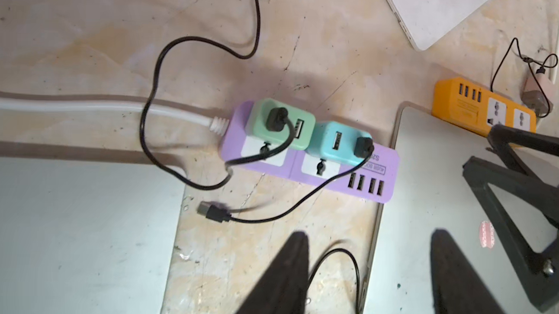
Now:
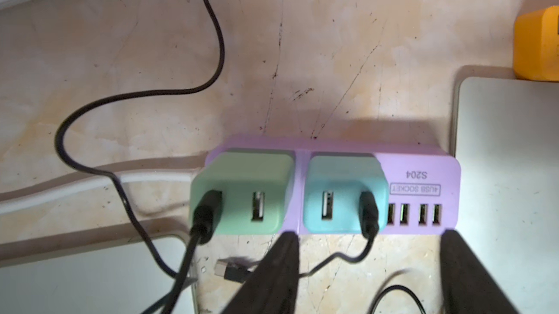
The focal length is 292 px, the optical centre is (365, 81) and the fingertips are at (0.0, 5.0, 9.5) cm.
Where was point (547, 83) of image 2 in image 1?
[449, 123]
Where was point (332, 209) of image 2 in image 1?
[338, 144]
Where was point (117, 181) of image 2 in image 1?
[146, 108]
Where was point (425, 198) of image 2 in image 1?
[375, 174]
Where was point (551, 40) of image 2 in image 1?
[455, 95]
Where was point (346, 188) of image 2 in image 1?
[349, 133]
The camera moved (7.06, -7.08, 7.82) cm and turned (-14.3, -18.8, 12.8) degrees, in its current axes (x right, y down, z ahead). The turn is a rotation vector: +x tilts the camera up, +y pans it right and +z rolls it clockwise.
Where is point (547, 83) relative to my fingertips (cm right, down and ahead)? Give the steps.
In image 1: (449, 123)
Lens distortion: small
Corrected for the turn = (449, 123) rotated by (14.3, 18.8, -12.8) degrees = (569, 15)
Shift in y = 15 - 83 = -68 px
Pixels from centre = 15 - 81 = -66 px
Depth = (focal length * move down - pixels from centre * move ahead) / shift = (292 * (-7.08) - (-66) * 7.82) / (-68) = (-2067.36 - (-516.12)) / (-68) = -1551.24 / (-68) = 22.8 cm
Right of the camera = (x - centre x) * depth / focal length = (547 - 365) * 22.8 / 292 = 14.2 cm
Down from the camera = (y - centre y) * depth / focal length = (83 - 81) * 22.8 / 292 = 0.2 cm
From the fingertips = (right, down, depth) - fingertips = (14.2, 0.2, 22.8) - (0.0, 5.0, 9.5) = (14.2, -4.8, 13.3) cm
Would closing now pinch that exact spot? no
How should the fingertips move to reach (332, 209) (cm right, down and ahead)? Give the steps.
In image 1: (338, 144)
Lens distortion: small
Corrected for the turn = (338, 144) rotated by (14.3, 18.8, -12.8) degrees = (441, 64)
Shift in y = 64 - 209 = -145 px
Pixels from centre = 64 - 81 = -17 px
Depth = (focal length * move down - pixels from centre * move ahead) / shift = (292 * (-7.08) - (-17) * 7.82) / (-145) = (-2067.36 - (-132.94)) / (-145) = -1934.42 / (-145) = 13.3 cm
Right of the camera: about -1.5 cm
Down from the camera: about 5.5 cm
From the fingertips = (right, down, depth) - fingertips = (-1.5, 5.5, 13.3) - (0.0, 5.0, 9.5) = (-1.5, 0.5, 3.8) cm
Would closing now pinch that exact spot? no
